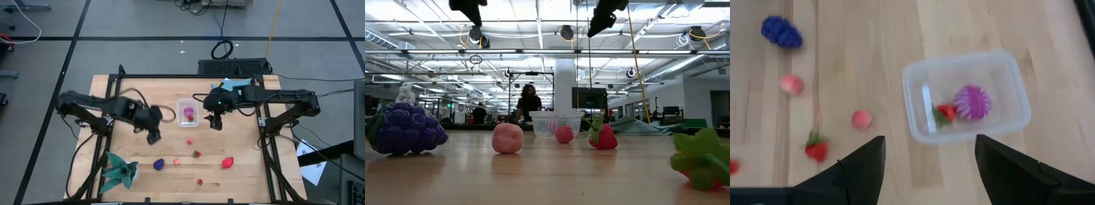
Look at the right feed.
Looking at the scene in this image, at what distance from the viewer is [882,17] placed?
39.6cm

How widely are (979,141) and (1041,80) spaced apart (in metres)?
0.336

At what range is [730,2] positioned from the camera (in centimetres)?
39.6

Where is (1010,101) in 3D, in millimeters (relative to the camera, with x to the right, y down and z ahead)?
(166, -1, 357)

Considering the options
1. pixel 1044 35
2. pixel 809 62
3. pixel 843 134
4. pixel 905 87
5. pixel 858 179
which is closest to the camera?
pixel 858 179

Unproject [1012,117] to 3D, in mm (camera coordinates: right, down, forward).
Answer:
(165, 25, 350)

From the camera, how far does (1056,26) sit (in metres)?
0.398

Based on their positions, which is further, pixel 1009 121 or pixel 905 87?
pixel 1009 121

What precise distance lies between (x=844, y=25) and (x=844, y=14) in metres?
0.022

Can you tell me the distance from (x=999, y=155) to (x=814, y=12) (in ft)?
1.401

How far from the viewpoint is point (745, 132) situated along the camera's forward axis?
1.093 feet

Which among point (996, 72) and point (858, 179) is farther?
point (996, 72)

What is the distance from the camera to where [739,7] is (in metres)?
0.394

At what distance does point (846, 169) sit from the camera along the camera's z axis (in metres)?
0.067

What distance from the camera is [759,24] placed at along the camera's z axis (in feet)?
1.266

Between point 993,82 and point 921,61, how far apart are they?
13.0cm

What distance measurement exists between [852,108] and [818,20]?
0.185 meters

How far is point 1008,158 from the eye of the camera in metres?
0.076

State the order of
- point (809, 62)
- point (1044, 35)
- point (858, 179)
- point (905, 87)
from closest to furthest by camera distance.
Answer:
1. point (858, 179)
2. point (905, 87)
3. point (809, 62)
4. point (1044, 35)

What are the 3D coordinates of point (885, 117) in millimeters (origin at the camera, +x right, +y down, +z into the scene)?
(-43, 25, 346)

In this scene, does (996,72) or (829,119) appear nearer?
(829,119)

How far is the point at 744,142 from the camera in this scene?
0.329 meters

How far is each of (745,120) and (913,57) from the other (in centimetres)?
29.9
